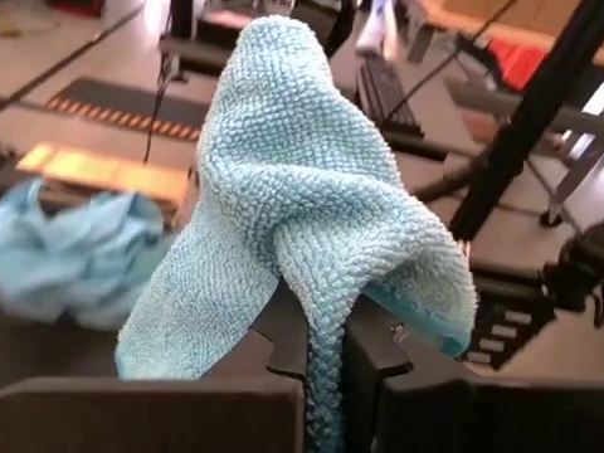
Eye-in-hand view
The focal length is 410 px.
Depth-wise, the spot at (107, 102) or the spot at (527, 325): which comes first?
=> the spot at (527, 325)
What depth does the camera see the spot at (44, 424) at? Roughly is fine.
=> approximately 33 mm
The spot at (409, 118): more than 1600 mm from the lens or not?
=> no
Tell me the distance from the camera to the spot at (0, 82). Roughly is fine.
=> approximately 2408 mm
